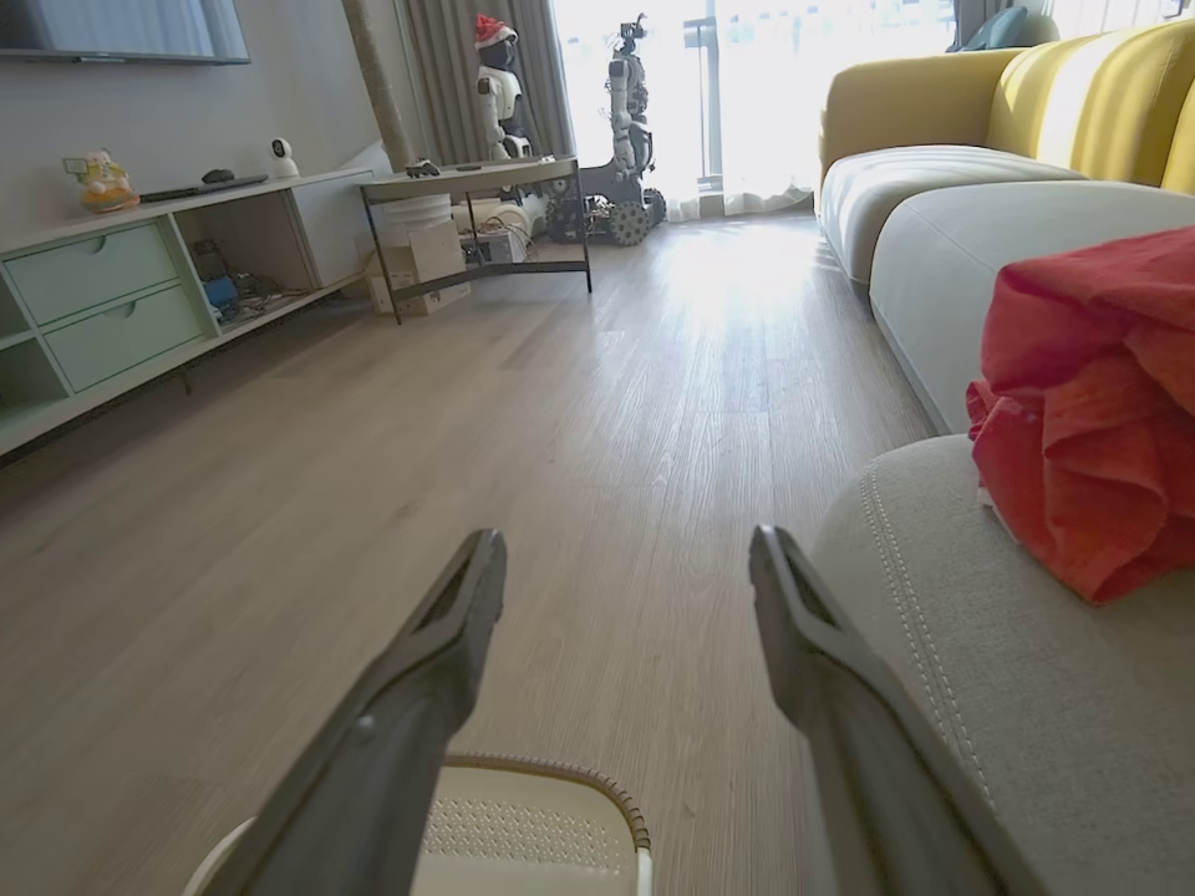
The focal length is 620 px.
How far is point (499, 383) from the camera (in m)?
1.65
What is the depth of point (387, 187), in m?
2.05
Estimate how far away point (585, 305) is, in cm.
223.7
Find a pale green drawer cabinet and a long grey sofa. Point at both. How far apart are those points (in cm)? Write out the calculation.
Pale green drawer cabinet: at (96, 294), depth ≈ 140.7 cm
Long grey sofa: at (949, 263), depth ≈ 102.0 cm
Gap across the image ≈ 176.0 cm
Depth gap = 140.7 - 102.0 = 38.7 cm
Total distance = √(gap across the image² + depth gap²) = √(176.0² + 38.7²) = 180.2 cm
